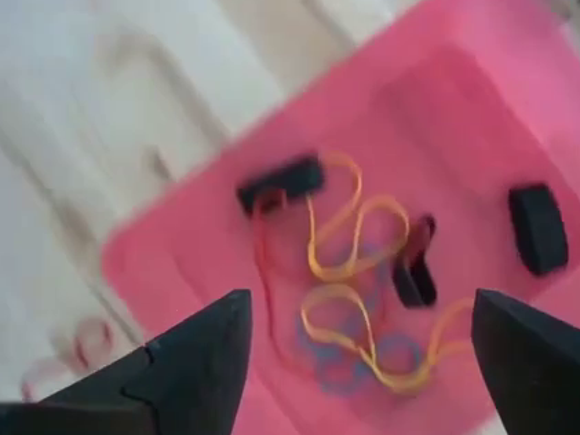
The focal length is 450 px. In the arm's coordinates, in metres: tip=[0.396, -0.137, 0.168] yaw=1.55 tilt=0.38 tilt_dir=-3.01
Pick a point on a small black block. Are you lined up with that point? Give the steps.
Small black block: pixel (540, 231)
Where the gripper would land: (362, 270)
Offset right in the image ~ 0.105 m
Offset up in the image ~ 0.025 m
Image right, in the arm's axes = (cos(yaw), sin(yaw)) = (cos(1.55), sin(1.55)) = (0.021, 1.000)
Image up, in the arm's axes = (-sin(yaw), cos(yaw)) = (-1.000, 0.021)
Move = offset right * image right + offset up * image up = 0.105 * (0.021, 1.000) + 0.025 * (-1.000, 0.021) = (-0.023, 0.106) m
Target = tip + move = (0.396, -0.137) + (-0.023, 0.106) = (0.373, -0.031) m
Distance to move = sqrt((-0.023)**2 + 0.106**2) = 0.108 m
Lined up (within 0.02 m)? 0.108 >= 0.02, so no
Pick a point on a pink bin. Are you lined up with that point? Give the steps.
Pink bin: pixel (466, 109)
Where the gripper would land: (362, 270)
Offset right in the image ~ 0.066 m
Offset up in the image ~ 0.103 m
Image right, in the arm's axes = (cos(yaw), sin(yaw)) = (cos(1.55), sin(1.55)) = (0.021, 1.000)
Image up, in the arm's axes = (-sin(yaw), cos(yaw)) = (-1.000, 0.021)
Move = offset right * image right + offset up * image up = 0.066 * (0.021, 1.000) + 0.103 * (-1.000, 0.021) = (-0.102, 0.068) m
Target = tip + move = (0.396, -0.137) + (-0.102, 0.068) = (0.294, -0.069) m
Distance to move = sqrt((-0.102)**2 + 0.068**2) = 0.123 m
Lined up (within 0.02 m)? 0.123 >= 0.02, so no
